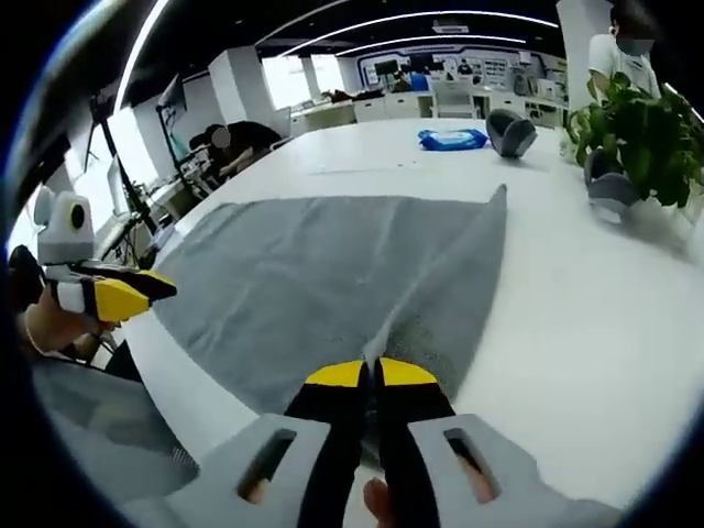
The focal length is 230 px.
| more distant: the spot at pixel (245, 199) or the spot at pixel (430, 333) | the spot at pixel (245, 199) |
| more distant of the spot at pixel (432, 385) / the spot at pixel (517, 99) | the spot at pixel (517, 99) |
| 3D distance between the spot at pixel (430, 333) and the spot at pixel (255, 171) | 81cm |
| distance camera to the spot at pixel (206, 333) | 23cm |
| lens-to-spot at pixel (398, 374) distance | 9cm |
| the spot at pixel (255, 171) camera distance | 74cm |
